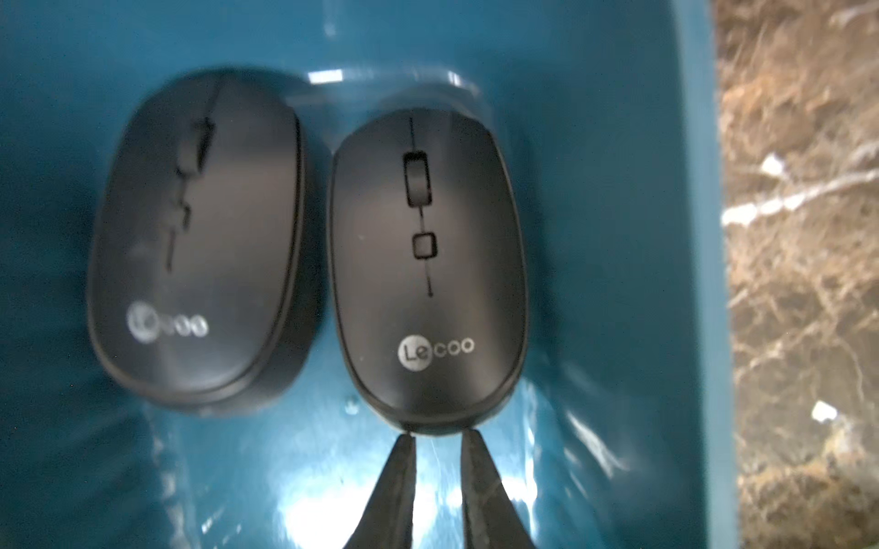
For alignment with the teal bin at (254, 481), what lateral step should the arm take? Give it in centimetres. 6.5 centimetres to the left.
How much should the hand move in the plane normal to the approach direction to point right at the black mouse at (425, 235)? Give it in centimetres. 0.4 centimetres to the left / 5.8 centimetres up.
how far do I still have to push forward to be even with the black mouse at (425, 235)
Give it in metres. 0.018 metres.
